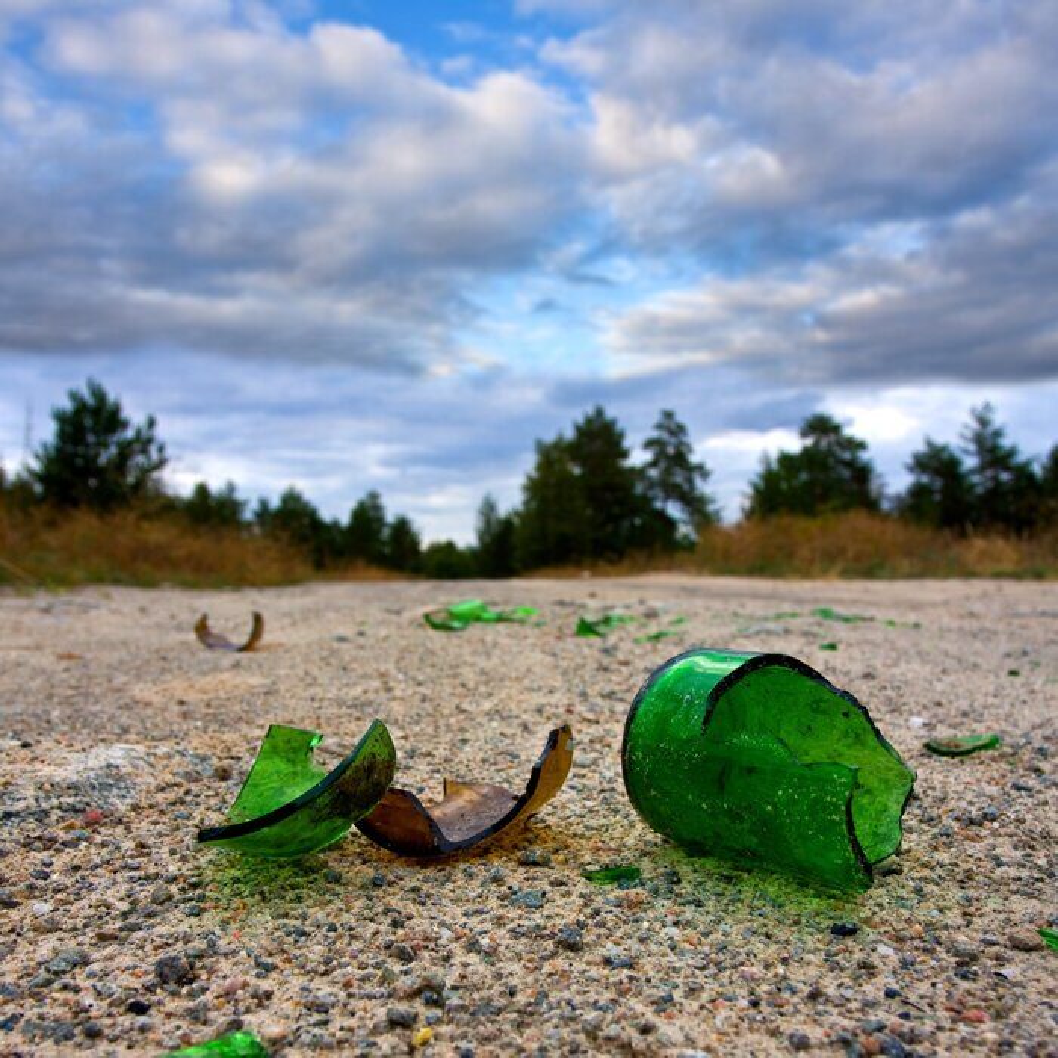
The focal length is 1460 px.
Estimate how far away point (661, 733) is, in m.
0.39
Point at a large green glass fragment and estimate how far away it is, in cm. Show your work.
Position in the image: (764, 768)
Edges: (634, 708), (900, 829)
Span in pixels = √((900 − 634)² + (829 − 708)²) = 292 px
Real span ≈ 7.7 cm
Distance = focal length × real span ÷ span in pixels = 1460 × 7.7 ÷ 292 = 38.5 cm
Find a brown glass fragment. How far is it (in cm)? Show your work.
Position in the image: (466, 807)
Edges: (372, 841), (572, 764)
Span in pixels = √((572 − 372)² + (841 − 764)²) = 214 px
Real span ≈ 5.9 cm
Distance = focal length × real span ÷ span in pixels = 1460 × 5.9 ÷ 214 = 40.3 cm
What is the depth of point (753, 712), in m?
0.39
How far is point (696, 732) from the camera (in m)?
0.38
